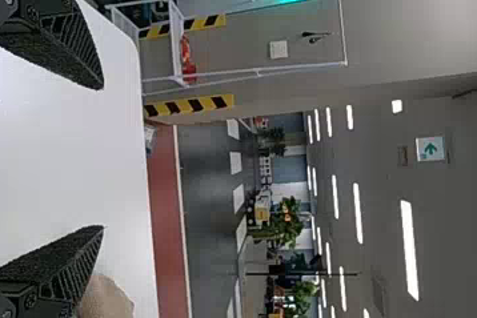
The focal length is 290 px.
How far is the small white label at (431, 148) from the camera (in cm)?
291.3
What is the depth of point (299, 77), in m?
2.10
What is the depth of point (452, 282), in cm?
287.1
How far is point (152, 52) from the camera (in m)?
2.34
